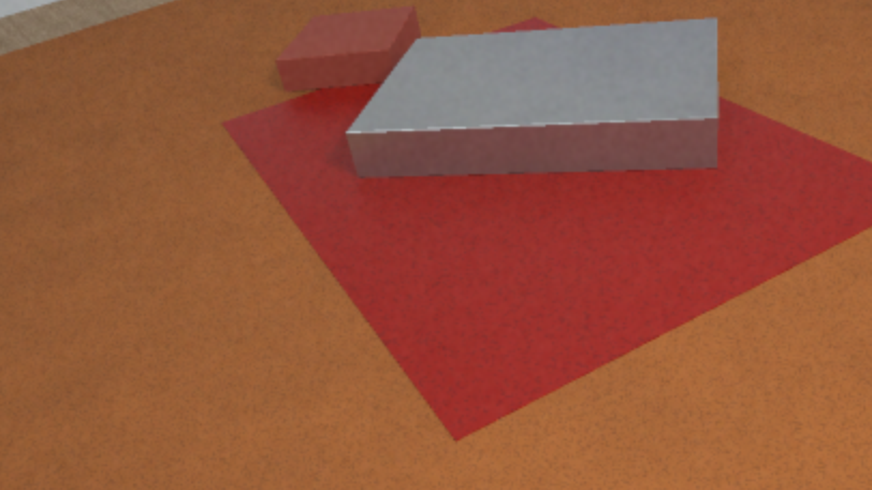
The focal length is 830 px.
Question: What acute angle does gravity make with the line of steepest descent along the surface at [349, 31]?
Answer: 90 degrees

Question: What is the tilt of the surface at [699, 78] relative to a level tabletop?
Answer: 0 degrees

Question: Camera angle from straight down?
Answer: 58 degrees

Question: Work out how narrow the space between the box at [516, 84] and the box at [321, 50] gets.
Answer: 1.0 in

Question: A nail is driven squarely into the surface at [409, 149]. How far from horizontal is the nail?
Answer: 0 degrees

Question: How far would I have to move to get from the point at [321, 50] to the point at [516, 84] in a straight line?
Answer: 9.3 in

